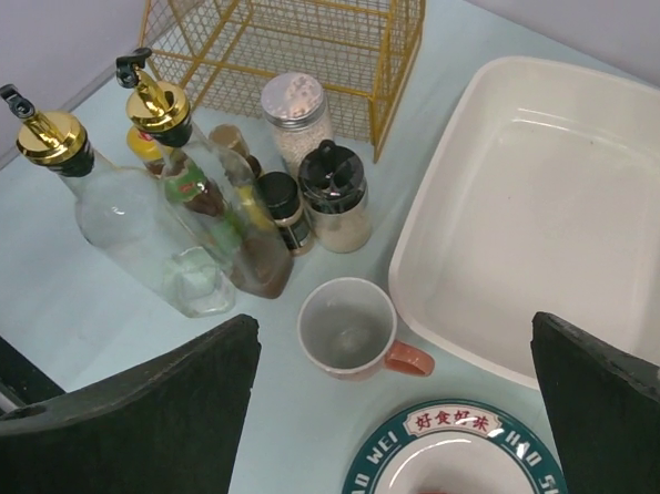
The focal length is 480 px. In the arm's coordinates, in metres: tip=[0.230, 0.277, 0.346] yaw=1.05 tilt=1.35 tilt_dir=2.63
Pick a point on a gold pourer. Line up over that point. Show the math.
Gold pourer: pixel (53, 135)
Spot straight below the gripper: (408, 440)
Offset right in the image ≈ -0.193 m
Offset up in the image ≈ 0.131 m
Image right, in the arm's axes = (cos(yaw), sin(yaw)) = (cos(1.05), sin(1.05)) = (0.498, 0.867)
Image up, in the arm's axes = (-sin(yaw), cos(yaw)) = (-0.867, 0.498)
Move = offset right * image right + offset up * image up = -0.193 * (0.498, 0.867) + 0.131 * (-0.867, 0.498) = (-0.210, -0.102) m
Target = tip + move = (0.230, 0.277) + (-0.210, -0.102) = (0.020, 0.175) m
Distance to move = sqrt((-0.210)^2 + (-0.102)^2) = 0.233 m
Lined up already (within 0.02 m)? 0.233 >= 0.02, so no
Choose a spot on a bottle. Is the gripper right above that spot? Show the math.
Bottle: pixel (128, 226)
Spot straight below the gripper: (408, 440)
Offset right in the image ≈ -0.196 m
Offset up in the image ≈ 0.125 m
Image right, in the arm's axes = (cos(yaw), sin(yaw)) = (cos(1.05), sin(1.05)) = (0.498, 0.867)
Image up, in the arm's axes = (-sin(yaw), cos(yaw)) = (-0.867, 0.498)
Move = offset right * image right + offset up * image up = -0.196 * (0.498, 0.867) + 0.125 * (-0.867, 0.498) = (-0.206, -0.108) m
Target = tip + move = (0.230, 0.277) + (-0.206, -0.108) = (0.024, 0.169) m
Distance to move = sqrt((-0.206)^2 + (-0.108)^2) = 0.233 m
Lined up (within 0.02 m)? 0.233 >= 0.02, so no
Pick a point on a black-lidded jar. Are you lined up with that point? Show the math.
Black-lidded jar: pixel (278, 188)
Spot straight below the gripper: (408, 440)
Offset right in the image ≈ -0.117 m
Offset up in the image ≈ 0.210 m
Image right, in the arm's axes = (cos(yaw), sin(yaw)) = (cos(1.05), sin(1.05)) = (0.498, 0.867)
Image up, in the arm's axes = (-sin(yaw), cos(yaw)) = (-0.867, 0.498)
Move = offset right * image right + offset up * image up = -0.117 * (0.498, 0.867) + 0.210 * (-0.867, 0.498) = (-0.240, 0.003) m
Target = tip + move = (0.230, 0.277) + (-0.240, 0.003) = (-0.010, 0.280) m
Distance to move = sqrt((-0.240)^2 + 0.003^2) = 0.240 m
Lined up (within 0.02 m)? 0.240 >= 0.02, so no
